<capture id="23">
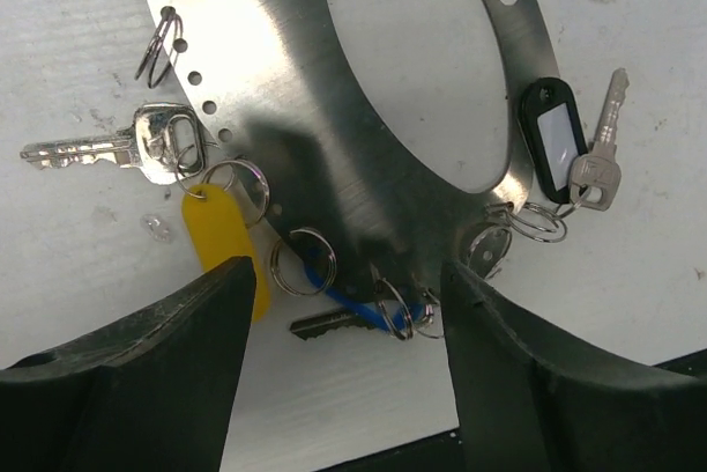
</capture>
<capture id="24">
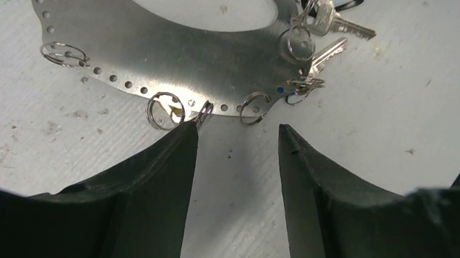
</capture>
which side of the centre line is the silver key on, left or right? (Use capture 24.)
right
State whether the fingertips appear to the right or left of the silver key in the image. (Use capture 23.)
right
